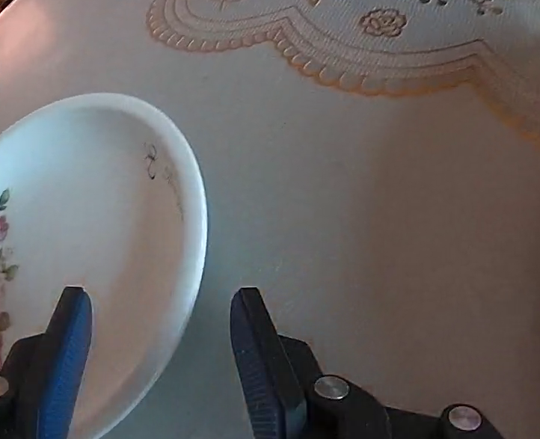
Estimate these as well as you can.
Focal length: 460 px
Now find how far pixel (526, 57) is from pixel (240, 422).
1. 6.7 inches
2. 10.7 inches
1. 6.7 inches

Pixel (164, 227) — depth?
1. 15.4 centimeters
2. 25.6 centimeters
1. 15.4 centimeters

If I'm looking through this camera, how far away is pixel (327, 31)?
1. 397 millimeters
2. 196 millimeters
2. 196 millimeters

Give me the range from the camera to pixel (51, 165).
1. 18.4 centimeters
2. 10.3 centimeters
1. 18.4 centimeters

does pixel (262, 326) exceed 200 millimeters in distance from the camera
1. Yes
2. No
2. No

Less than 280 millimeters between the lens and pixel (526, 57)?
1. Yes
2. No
1. Yes

